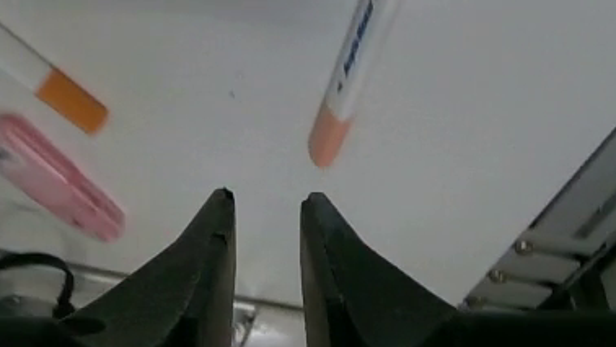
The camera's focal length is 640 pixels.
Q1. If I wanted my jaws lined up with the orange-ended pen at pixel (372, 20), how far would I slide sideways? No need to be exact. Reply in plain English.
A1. Measured left/right from the fingertips, the orange-ended pen at pixel (372, 20) sits 4 centimetres right.

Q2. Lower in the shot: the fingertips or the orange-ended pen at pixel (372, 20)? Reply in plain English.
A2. In the shot, the fingertips appear lower than the orange-ended pen at pixel (372, 20).

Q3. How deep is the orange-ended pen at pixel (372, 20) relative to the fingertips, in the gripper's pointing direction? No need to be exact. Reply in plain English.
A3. The gripper's remaining advance to be level with the orange-ended pen at pixel (372, 20) is 9 centimetres.

